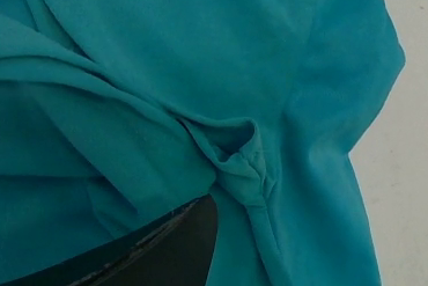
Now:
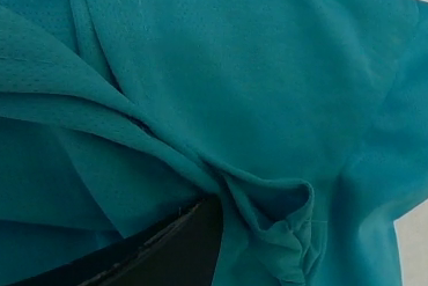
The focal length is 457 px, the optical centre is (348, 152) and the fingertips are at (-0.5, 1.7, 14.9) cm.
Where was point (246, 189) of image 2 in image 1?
[203, 130]
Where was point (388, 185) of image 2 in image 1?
[326, 116]
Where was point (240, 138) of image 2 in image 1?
[190, 87]
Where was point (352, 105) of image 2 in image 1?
[279, 51]
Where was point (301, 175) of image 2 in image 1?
[247, 114]
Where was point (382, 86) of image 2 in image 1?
[302, 31]
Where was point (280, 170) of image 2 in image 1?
[229, 111]
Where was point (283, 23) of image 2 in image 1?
out of view
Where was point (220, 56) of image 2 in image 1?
[158, 22]
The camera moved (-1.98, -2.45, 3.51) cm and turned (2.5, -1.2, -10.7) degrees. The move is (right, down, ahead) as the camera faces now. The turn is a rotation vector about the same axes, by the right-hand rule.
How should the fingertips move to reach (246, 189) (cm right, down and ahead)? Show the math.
In image 1: (203, 130)
Lens distortion: small
With the camera's turn undone = (203, 130) rotated by (-2.5, 1.2, 10.7) degrees = (218, 125)
Parallax in y = 125 - 189 = -64 px
Pixels from centre = 125 - 152 = -27 px
Depth = (focal length * move down - pixels from centre * move ahead) / parallax = (457 * (-2.45) - (-27) * 3.51) / (-64) = (-1119.65 - (-94.77)) / (-64) = -1024.88 / (-64) = 16.0 cm
Right of the camera = (x - centre x) * depth / focal length = (246 - 348) * 16.0 / 457 = -3.6 cm
Down from the camera = (y - centre y) * depth / focal length = (189 - 152) * 16.0 / 457 = 1.3 cm
From the fingertips = (right, down, depth) - fingertips = (-3.6, 1.3, 16.0) - (-0.5, 1.7, 14.9) = (-3.1, -0.4, 1.1) cm
Between the fingers? maybe
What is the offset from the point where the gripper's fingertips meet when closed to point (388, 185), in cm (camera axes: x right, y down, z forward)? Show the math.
In image 1: (326, 116)
Lens distortion: small
With the camera's turn undone = (326, 116) rotated by (-2.5, 1.2, 10.7) degrees = (341, 133)
Parallax in y = 133 - 185 = -52 px
Pixels from centre = 133 - 152 = -19 px
Depth = (focal length * move down - pixels from centre * move ahead) / parallax = (457 * (-2.45) - (-19) * 3.51) / (-52) = (-1119.65 - (-66.69)) / (-52) = -1052.96 / (-52) = 20.2 cm
Right of the camera = (x - centre x) * depth / focal length = (388 - 348) * 20.2 / 457 = 1.8 cm
Down from the camera = (y - centre y) * depth / focal length = (185 - 152) * 20.2 / 457 = 1.5 cm
From the fingertips = (right, down, depth) - fingertips = (1.8, 1.5, 20.2) - (-0.5, 1.7, 14.9) = (2.3, -0.2, 5.3) cm
Between the fingers? no
